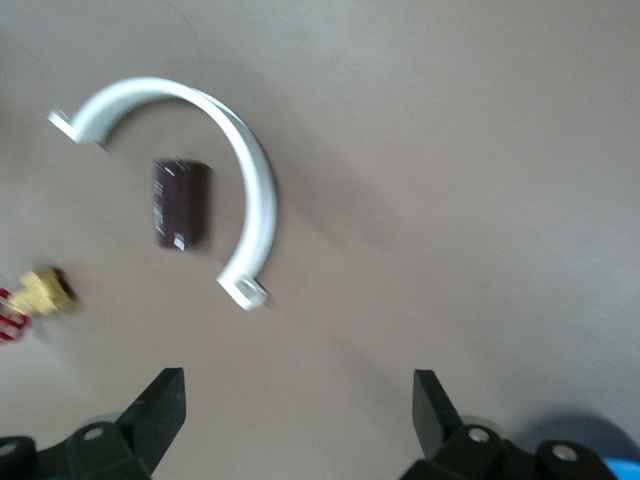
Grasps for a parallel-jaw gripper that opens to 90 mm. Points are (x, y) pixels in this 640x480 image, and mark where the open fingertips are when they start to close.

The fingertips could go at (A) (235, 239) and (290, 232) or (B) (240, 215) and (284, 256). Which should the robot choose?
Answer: B

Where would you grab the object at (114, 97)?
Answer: [[218, 137], [244, 101]]

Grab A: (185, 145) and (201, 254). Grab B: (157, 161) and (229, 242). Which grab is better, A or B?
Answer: A

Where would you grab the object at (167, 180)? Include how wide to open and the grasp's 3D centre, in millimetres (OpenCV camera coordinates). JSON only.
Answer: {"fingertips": [[179, 149], [197, 251]], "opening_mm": 75, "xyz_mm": [-98, -31, 281]}

